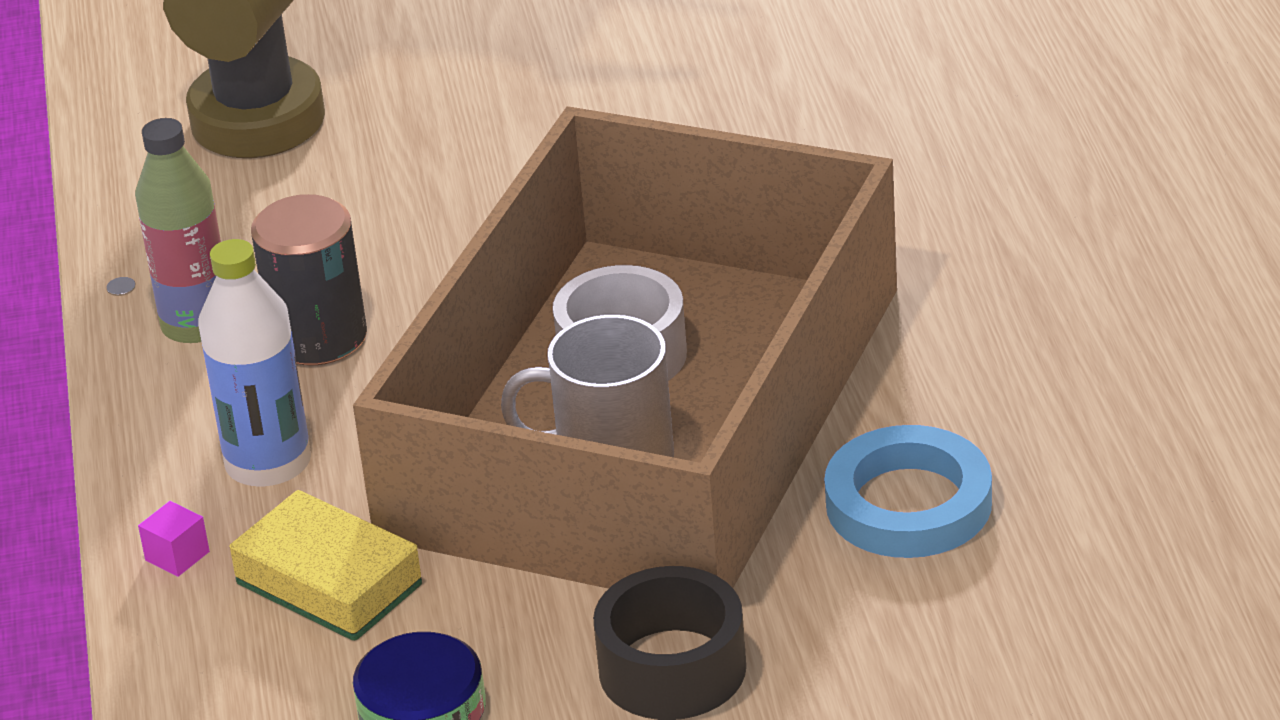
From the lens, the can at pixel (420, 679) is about 2.30 m away.
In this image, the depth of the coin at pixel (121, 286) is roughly 2.73 m.
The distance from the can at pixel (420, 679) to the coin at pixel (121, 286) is 0.57 m.
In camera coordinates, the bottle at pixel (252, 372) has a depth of 2.47 m.
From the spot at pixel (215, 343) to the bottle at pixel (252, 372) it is 0.03 m.
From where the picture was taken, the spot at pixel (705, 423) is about 2.54 m away.
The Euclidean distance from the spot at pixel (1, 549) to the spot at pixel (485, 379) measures 1.50 m.
